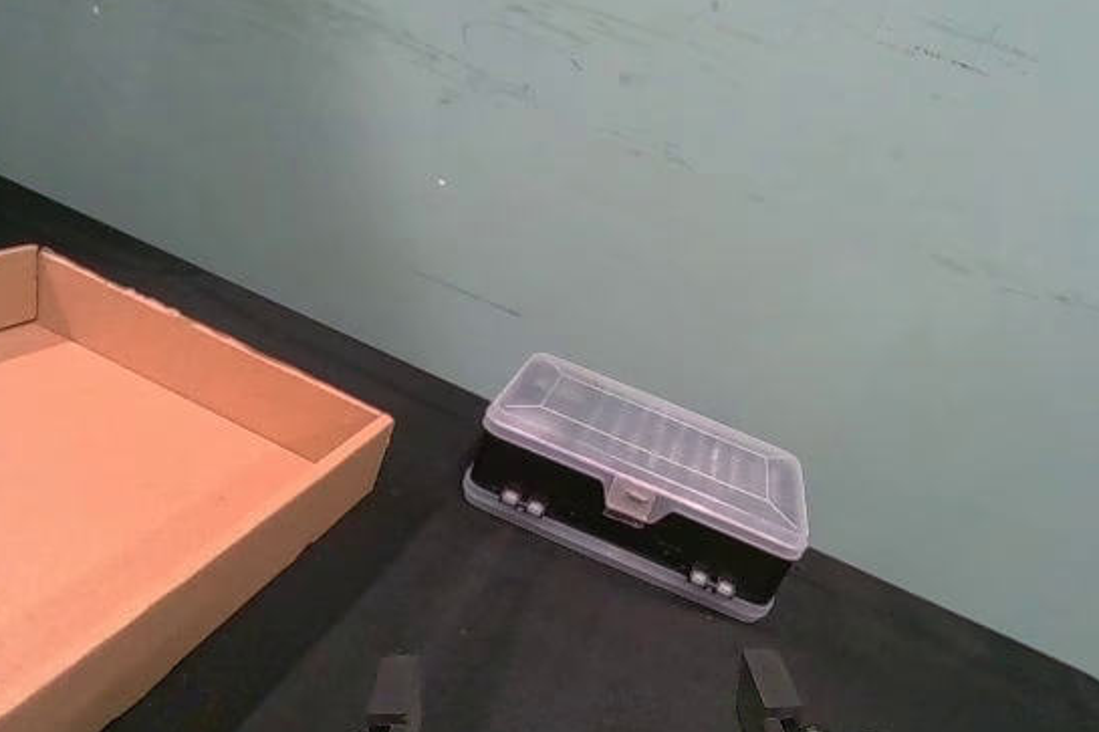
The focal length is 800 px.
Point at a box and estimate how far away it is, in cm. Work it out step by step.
Location: (595, 464)
Opposite edges: (484, 418), (801, 552)
Span in pixels = sqrt((801 - 484)^2 + (552 - 418)^2) = 344 px
Real span ≈ 15.1 cm
Depth = focal length * real span / span in pixels = 800 * 15.1 / 344 = 35.1 cm
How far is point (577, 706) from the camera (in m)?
0.291
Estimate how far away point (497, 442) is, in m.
0.361
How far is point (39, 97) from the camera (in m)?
0.845
